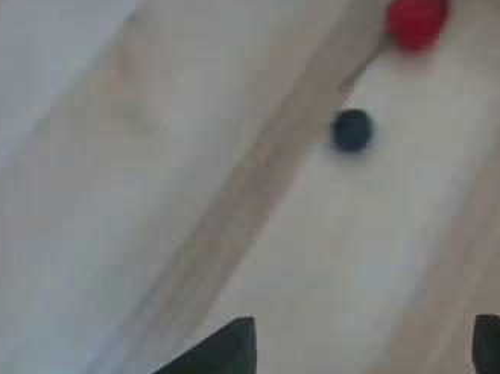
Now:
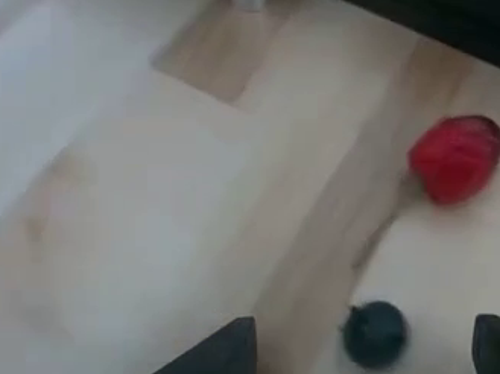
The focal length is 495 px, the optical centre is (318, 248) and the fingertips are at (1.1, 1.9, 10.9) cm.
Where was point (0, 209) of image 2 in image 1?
[102, 46]
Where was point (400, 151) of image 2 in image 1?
[380, 8]
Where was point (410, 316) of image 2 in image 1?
[378, 118]
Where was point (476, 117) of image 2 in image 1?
out of view
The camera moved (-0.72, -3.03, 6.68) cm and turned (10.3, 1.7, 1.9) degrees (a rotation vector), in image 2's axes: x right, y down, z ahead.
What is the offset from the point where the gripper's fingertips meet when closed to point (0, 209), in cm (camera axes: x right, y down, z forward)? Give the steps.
In image 1: (102, 46)
Lens distortion: small
Without the rotation = (102, 46) rotated by (-10.3, -1.7, -1.9) degrees = (91, 149)
Shift in x = 91 - 0 = 91 px
Pixels from centre = 91 - 318 = -227 px
Depth = (focal length * move right - pixels from centre * move ahead) / shift = (495 * (-0.72) - (-227) * 6.68) / 91 = (-356.4 - (-1516.36)) / 91 = 1159.96 / 91 = 12.7 cm
Right of the camera = (x - centre x) * depth / focal length = (0 - 318) * 12.7 / 495 = -8.2 cm
Down from the camera = (y - centre y) * depth / focal length = (209 - 248) * 12.7 / 495 = -1.0 cm
Offset = (right, down, depth) - fingertips = (-8.2, -1.0, 12.7) - (1.1, 1.9, 10.9) = (-9.3, -2.9, 1.8) cm
Between the fingers? no
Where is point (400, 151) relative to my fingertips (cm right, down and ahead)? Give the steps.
In image 1: (380, 8)
Lens distortion: small
Without the rotation = (380, 8) rotated by (-10.3, -1.7, -1.9) degrees = (355, 109)
Shift in x = 355 - 400 = -45 px
Pixels from centre = 355 - 318 = 37 px
Depth = (focal length * move right - pixels from centre * move ahead) / shift = (495 * (-0.72) - 37 * 6.68) / (-45) = (-356.4 - 247.16) / (-45) = -603.56 / (-45) = 13.4 cm
Right of the camera = (x - centre x) * depth / focal length = (400 - 318) * 13.4 / 495 = 2.2 cm
Down from the camera = (y - centre y) * depth / focal length = (151 - 248) * 13.4 / 495 = -2.6 cm
Offset = (right, down, depth) - fingertips = (2.2, -2.6, 13.4) - (1.1, 1.9, 10.9) = (1.1, -4.5, 2.5) cm
Between the fingers? no
